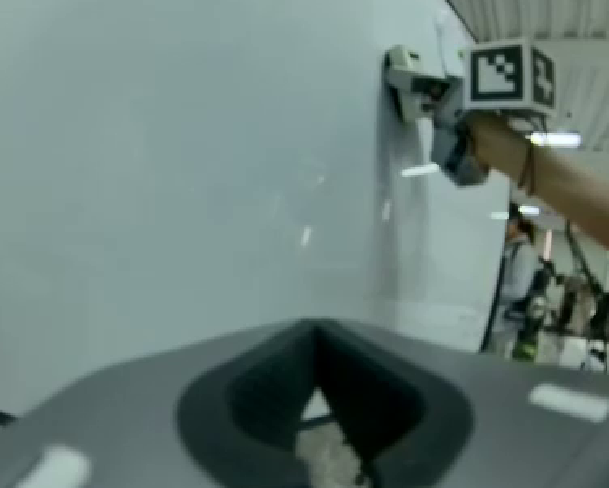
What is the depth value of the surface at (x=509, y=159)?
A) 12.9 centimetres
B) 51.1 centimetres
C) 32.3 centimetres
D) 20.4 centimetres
D
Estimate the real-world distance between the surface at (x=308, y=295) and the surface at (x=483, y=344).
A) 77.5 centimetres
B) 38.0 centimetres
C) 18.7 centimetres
A
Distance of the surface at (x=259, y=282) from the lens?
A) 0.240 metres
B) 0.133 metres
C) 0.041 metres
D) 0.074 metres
A
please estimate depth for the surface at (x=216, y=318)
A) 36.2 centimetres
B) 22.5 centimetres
B
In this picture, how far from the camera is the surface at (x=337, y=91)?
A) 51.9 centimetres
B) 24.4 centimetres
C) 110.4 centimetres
B
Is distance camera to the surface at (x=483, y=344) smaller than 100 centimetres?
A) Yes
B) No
A
